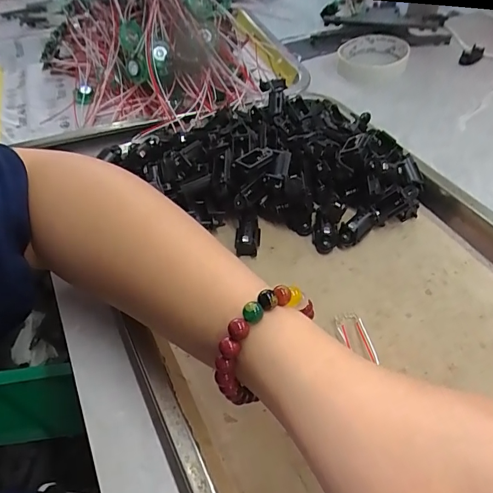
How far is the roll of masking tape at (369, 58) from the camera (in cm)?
49.3
